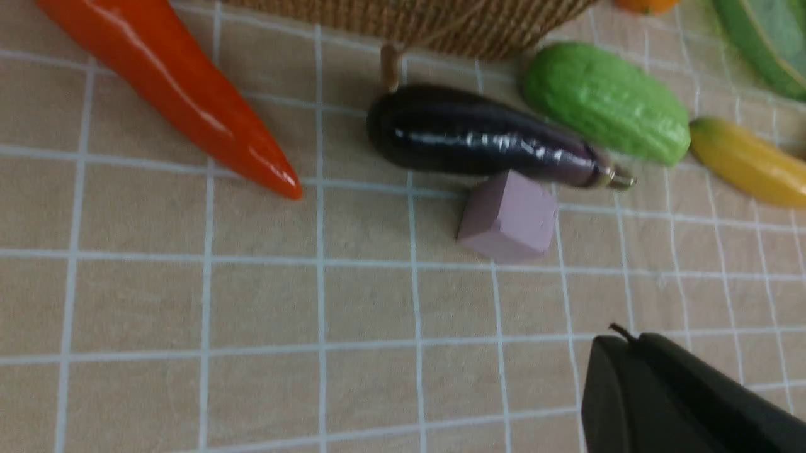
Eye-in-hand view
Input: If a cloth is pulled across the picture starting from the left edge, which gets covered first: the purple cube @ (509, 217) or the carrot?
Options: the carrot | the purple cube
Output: the carrot
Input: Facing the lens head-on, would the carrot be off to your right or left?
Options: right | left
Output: right
